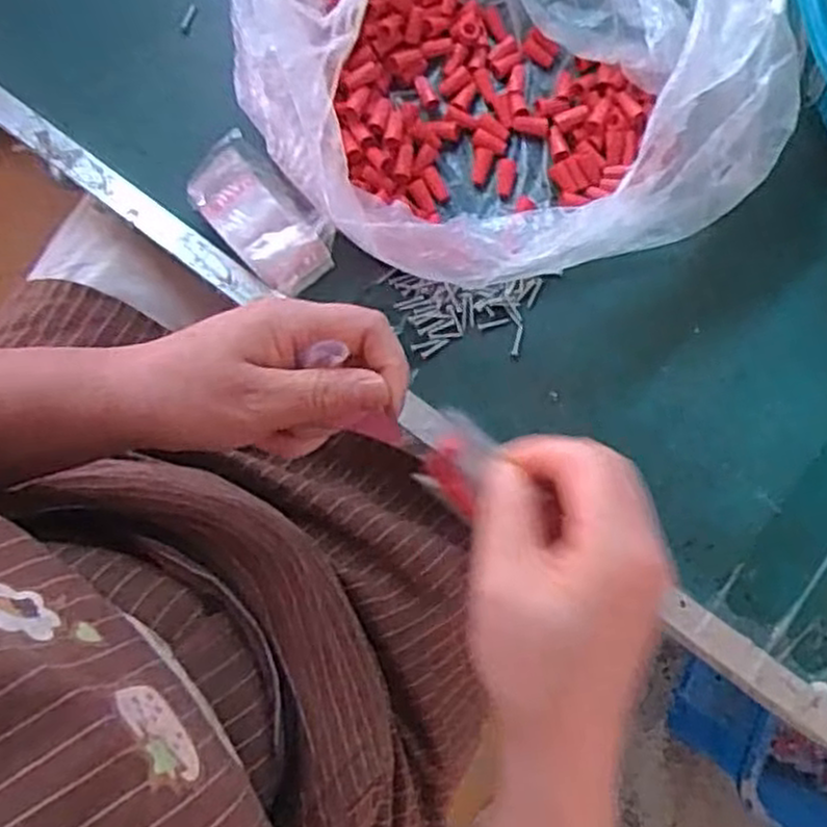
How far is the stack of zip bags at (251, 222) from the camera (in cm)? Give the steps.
Opposite edges: (206, 156), (316, 282)
Physical span ≈ 10.6 cm
Span in the image = √((316 − 206)² + (282 − 156)²) = 167 px
Focal length ≈ 810 px
Distance from the camera = focal length × physical span / span in the image = 810 × 10.6 / 167 = 51.4 cm
